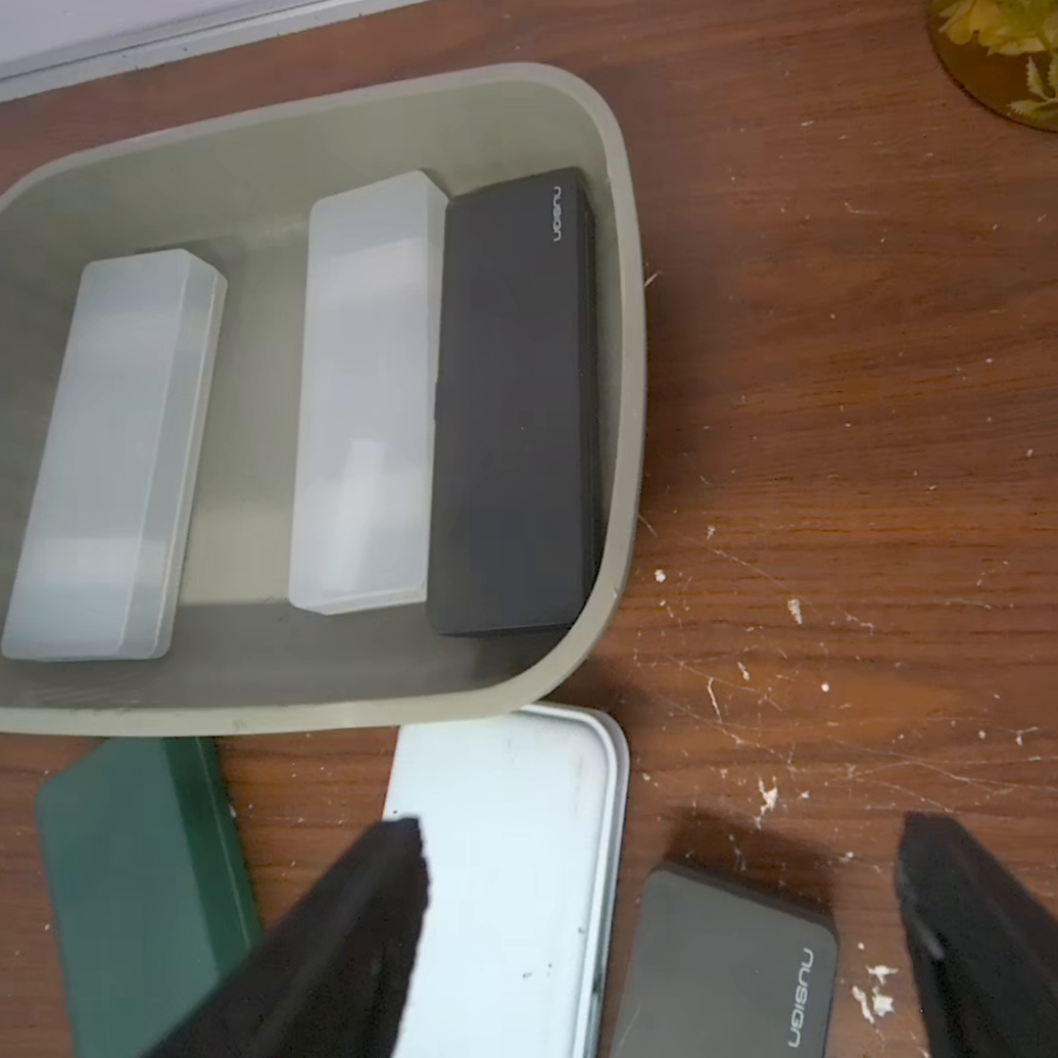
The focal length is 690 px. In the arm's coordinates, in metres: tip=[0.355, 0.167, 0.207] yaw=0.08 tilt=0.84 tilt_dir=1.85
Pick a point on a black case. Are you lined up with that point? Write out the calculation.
Black case: at (517, 406)
Spot straight below the gripper: (732, 783)
Offset right in the picture ≈ -0.082 m
Offset up in the picture ≈ 0.141 m
Picture right, in the arm's axes = (cos(yaw), sin(yaw)) = (cos(0.08), sin(0.08)) = (0.997, 0.080)
Picture up, in the arm's axes = (-sin(yaw), cos(yaw)) = (-0.080, 0.997)
Move = offset right × picture right + offset up × picture up = -0.082 × (0.997, 0.080) + 0.141 × (-0.080, 0.997) = (-0.093, 0.134) m
New position = tip + move = (0.355, 0.167) + (-0.093, 0.134) = (0.262, 0.301) m
Length of the move = √((-0.093)² + 0.134²) = 0.163 m
Lined up (within 0.02 m)? 0.163 ≥ 0.02, so no
